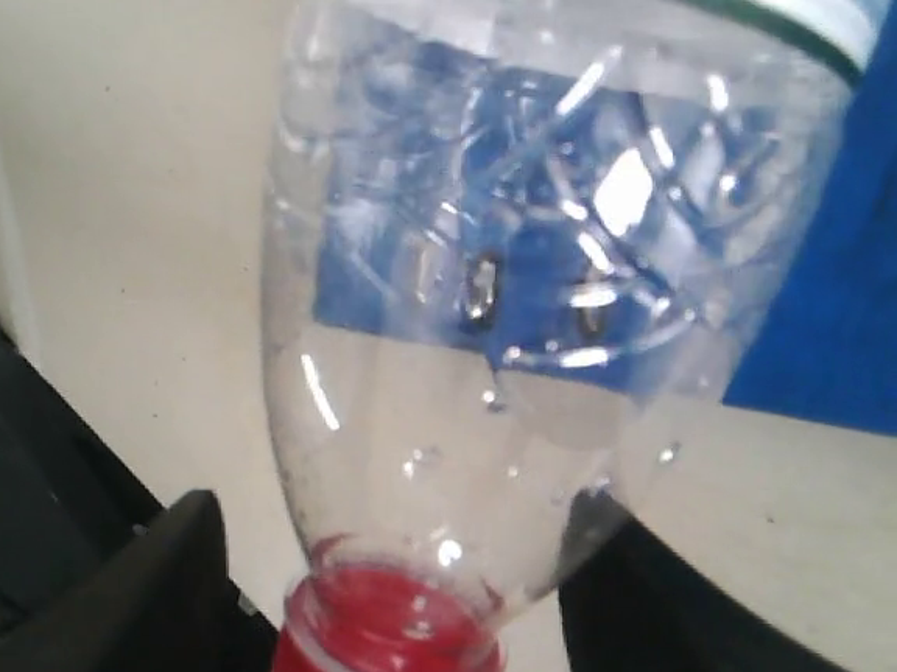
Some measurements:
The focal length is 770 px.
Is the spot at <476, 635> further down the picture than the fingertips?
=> yes
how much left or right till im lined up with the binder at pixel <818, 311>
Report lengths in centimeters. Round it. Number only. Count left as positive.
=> -6
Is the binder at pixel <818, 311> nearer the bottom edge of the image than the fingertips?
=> no
